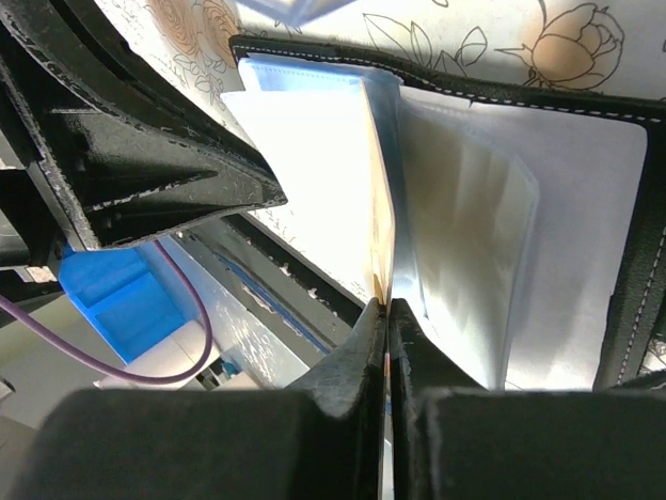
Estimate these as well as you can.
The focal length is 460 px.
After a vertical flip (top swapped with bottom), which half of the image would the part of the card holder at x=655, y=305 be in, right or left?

Right

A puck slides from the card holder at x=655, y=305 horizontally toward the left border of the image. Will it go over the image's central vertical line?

Yes

